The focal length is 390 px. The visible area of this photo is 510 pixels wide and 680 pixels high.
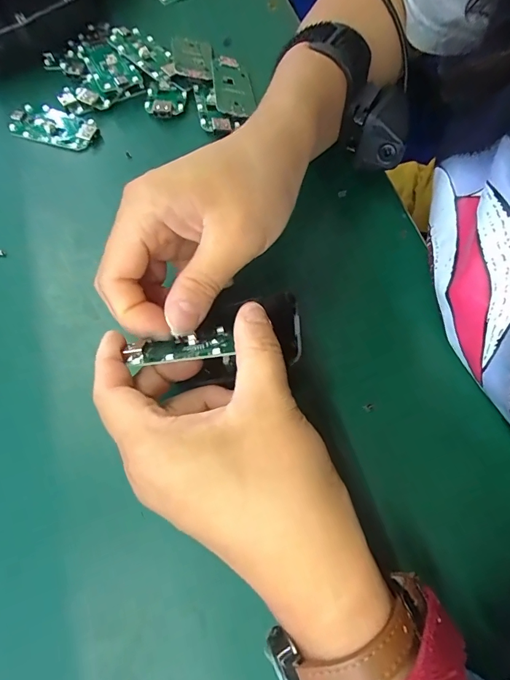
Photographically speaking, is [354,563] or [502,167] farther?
[502,167]

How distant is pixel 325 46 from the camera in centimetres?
22.1

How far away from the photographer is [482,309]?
186mm

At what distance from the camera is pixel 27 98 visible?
0.952 ft

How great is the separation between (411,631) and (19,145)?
0.36 metres

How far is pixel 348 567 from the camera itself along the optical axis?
12.5cm

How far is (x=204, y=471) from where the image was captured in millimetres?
133

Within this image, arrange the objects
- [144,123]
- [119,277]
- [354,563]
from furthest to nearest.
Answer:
[144,123] → [119,277] → [354,563]

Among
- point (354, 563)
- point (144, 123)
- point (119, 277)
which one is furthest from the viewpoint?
point (144, 123)

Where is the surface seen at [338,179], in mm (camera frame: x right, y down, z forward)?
(57, -108, 260)

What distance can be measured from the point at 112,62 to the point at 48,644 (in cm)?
43.9

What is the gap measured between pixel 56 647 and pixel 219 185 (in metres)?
0.35

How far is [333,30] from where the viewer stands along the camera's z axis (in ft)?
0.75

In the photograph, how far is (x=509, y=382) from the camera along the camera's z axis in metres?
0.17

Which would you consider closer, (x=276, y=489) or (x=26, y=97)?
(x=276, y=489)

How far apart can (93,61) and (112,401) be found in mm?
280

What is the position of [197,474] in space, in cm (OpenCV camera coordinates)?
(-2.0, 4.7, 13.4)

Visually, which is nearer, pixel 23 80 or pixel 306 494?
pixel 306 494

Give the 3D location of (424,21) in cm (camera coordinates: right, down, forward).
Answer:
(11.1, -20.8, 25.1)

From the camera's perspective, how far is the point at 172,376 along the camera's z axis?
0.19m

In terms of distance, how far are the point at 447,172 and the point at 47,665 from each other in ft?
1.47

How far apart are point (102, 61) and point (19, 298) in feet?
0.63

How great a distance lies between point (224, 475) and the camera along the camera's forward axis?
133 millimetres
